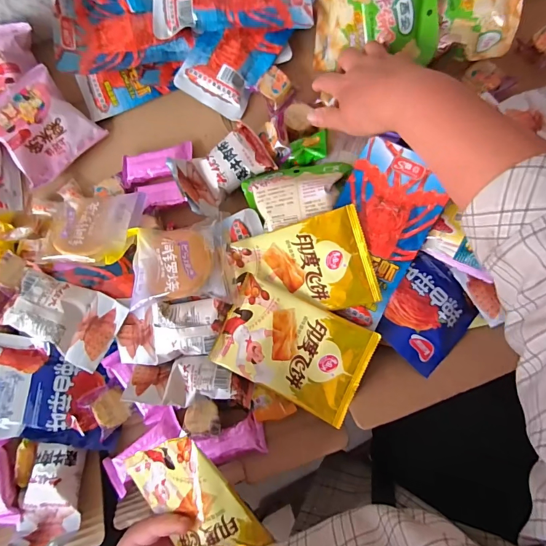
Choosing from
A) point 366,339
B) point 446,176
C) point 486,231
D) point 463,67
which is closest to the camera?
point 486,231

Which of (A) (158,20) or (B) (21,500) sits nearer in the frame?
(B) (21,500)

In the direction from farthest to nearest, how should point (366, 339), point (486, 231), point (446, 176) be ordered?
1. point (366, 339)
2. point (446, 176)
3. point (486, 231)

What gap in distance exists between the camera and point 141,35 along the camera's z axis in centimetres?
46.3

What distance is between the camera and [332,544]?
0.30m

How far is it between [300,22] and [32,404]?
55.3 centimetres

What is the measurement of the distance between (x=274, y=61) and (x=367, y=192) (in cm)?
23.0

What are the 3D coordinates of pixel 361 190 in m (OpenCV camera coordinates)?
(0.094, -0.087, 0.393)

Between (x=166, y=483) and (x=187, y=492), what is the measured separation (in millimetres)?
24

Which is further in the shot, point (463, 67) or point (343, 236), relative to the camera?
point (463, 67)

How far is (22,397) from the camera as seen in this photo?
1.379 feet

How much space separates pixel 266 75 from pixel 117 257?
292 millimetres

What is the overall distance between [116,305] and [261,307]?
161mm

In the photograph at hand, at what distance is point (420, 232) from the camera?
0.38 metres

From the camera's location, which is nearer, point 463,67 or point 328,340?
point 328,340

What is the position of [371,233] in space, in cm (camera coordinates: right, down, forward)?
(10.2, -4.1, 38.5)

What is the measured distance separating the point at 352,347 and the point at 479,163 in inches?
8.13

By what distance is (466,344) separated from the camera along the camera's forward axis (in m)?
0.39

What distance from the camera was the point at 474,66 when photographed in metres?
0.45

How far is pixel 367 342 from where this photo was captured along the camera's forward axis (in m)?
0.38

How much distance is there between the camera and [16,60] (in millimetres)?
467

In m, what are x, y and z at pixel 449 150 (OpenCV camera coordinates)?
(0.153, -0.106, 0.320)

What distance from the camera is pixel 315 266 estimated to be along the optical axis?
0.39m
